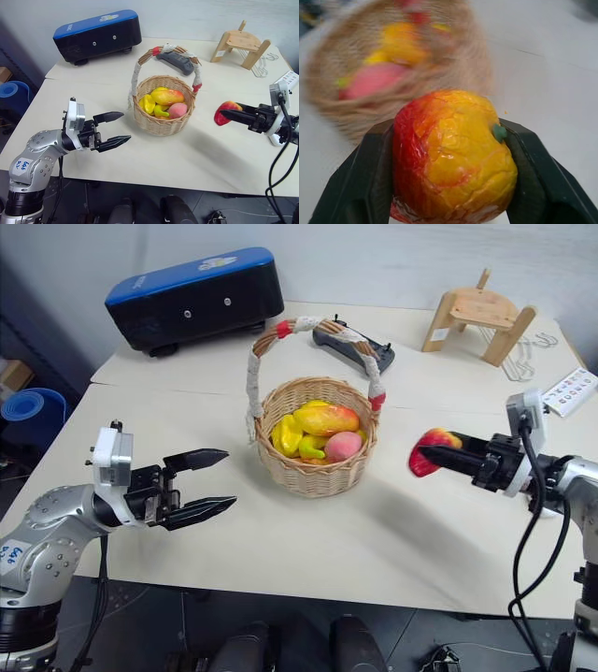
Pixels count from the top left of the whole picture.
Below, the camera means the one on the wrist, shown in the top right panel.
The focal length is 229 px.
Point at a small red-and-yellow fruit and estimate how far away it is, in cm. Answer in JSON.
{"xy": [451, 157], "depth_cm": 6.5}
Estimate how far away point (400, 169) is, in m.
0.073
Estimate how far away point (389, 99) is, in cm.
16.1
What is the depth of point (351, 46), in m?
0.312
